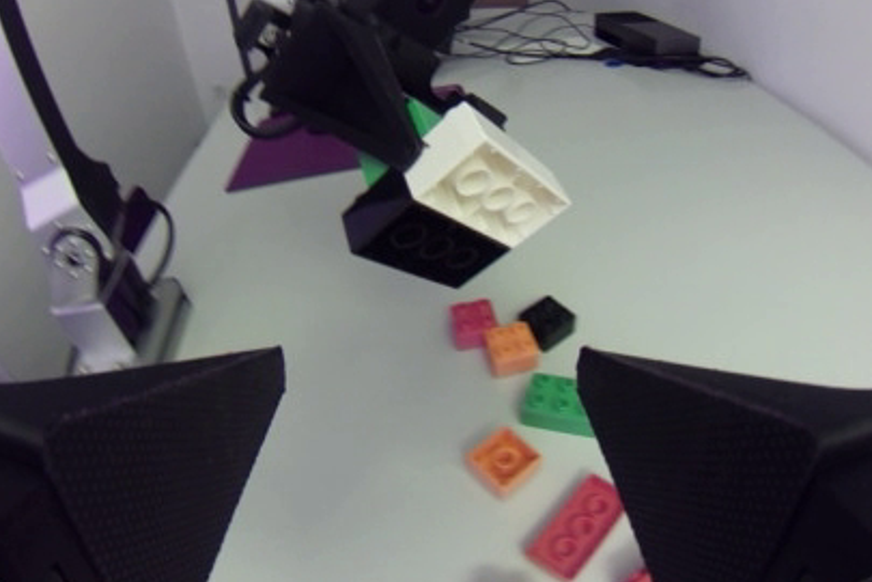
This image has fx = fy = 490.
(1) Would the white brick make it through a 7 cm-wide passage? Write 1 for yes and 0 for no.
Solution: 1
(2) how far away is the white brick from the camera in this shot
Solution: 17.6 cm
